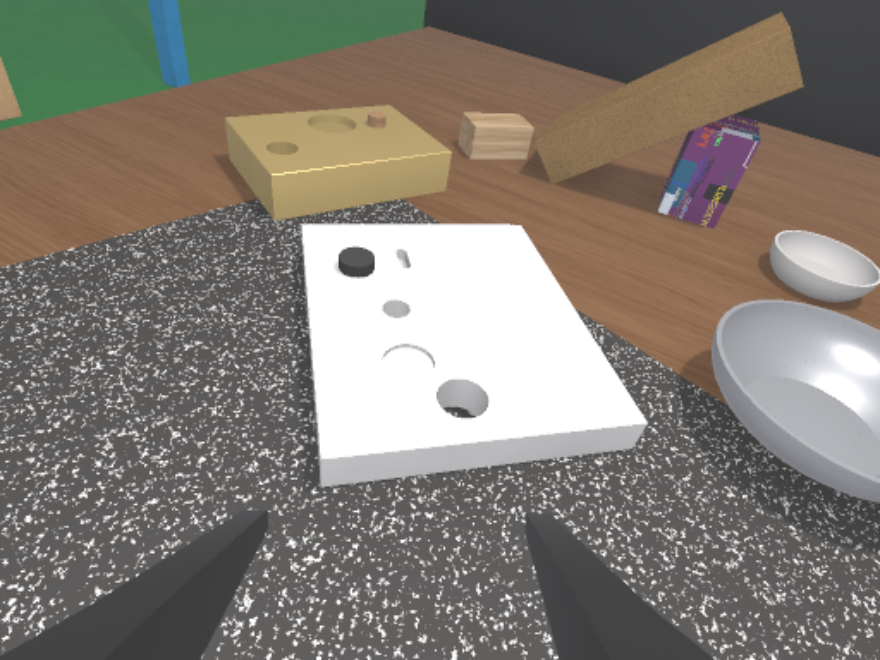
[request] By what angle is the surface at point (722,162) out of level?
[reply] About 90°
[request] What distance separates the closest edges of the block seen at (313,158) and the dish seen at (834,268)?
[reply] About 11.4 inches
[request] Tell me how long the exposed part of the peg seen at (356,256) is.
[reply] About 0.3 inches
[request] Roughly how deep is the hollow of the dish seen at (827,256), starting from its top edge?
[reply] About 0.8 inches
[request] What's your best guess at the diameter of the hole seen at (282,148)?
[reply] About 1.0 inches
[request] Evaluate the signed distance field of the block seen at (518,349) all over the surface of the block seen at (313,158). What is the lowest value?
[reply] About 1.9 inches
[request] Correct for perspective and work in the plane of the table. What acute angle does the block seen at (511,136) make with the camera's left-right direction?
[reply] About 18°
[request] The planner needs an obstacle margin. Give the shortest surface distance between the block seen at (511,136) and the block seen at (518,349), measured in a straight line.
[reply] About 6.7 inches
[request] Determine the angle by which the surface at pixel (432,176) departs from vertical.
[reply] About 0°
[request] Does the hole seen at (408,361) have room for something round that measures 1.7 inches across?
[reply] No
